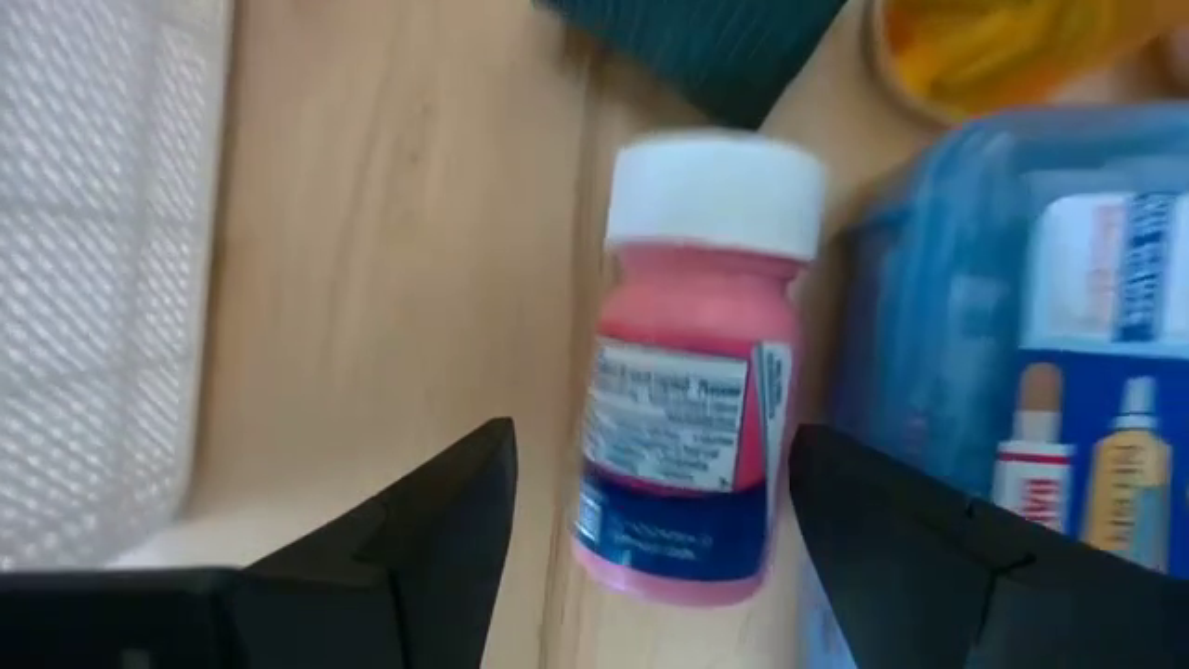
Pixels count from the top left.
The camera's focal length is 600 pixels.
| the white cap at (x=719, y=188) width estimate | 20 mm |
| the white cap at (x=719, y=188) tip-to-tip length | 39 mm |
